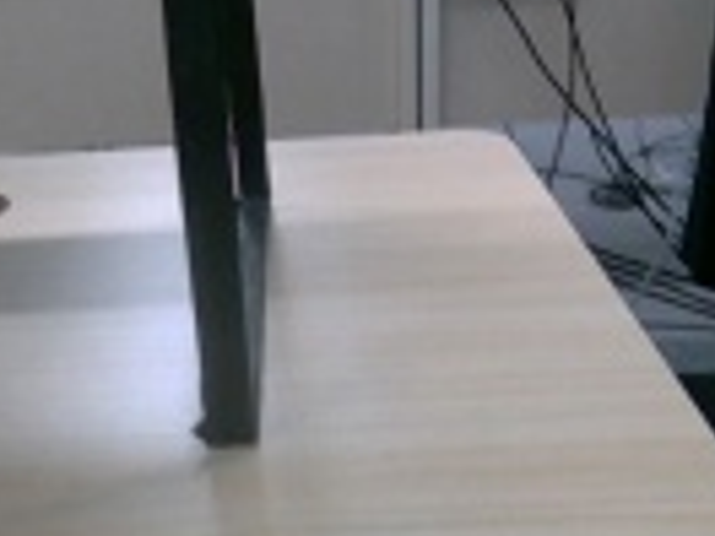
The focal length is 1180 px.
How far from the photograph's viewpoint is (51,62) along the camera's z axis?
4.868 ft

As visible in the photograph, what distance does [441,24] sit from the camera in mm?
1506

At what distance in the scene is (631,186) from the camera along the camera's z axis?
1.55 metres

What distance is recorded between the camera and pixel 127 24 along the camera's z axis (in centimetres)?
147.4

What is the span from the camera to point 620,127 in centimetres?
157.0

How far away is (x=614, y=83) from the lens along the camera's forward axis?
5.087ft

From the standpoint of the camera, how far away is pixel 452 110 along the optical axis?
155.0 cm

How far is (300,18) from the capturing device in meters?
1.50

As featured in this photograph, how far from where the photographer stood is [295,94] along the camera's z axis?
1539 millimetres
